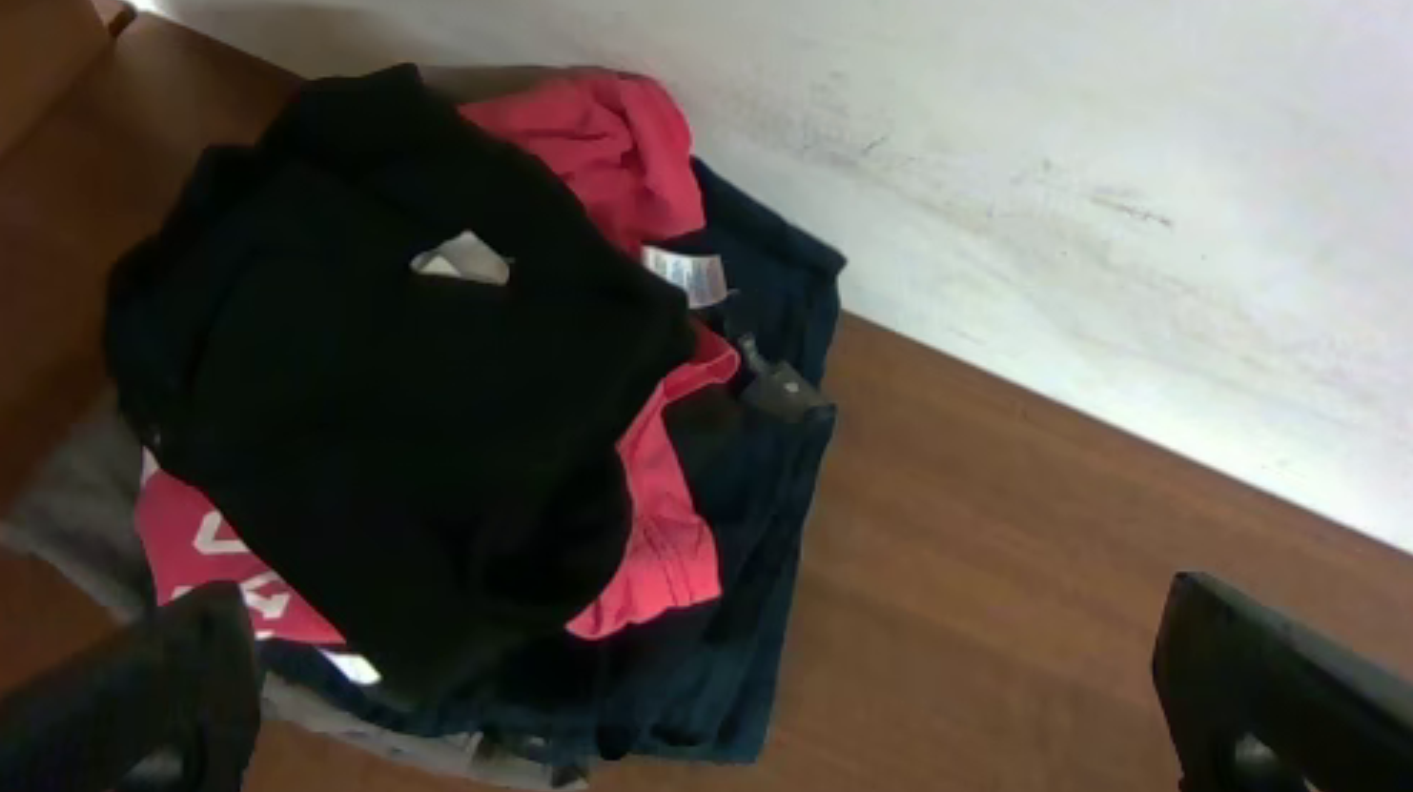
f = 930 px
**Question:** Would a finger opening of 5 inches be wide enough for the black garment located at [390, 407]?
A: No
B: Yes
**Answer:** A

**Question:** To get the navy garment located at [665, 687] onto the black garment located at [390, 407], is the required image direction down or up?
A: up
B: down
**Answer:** A

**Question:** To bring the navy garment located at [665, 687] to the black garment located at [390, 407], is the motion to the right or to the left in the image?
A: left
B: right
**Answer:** A

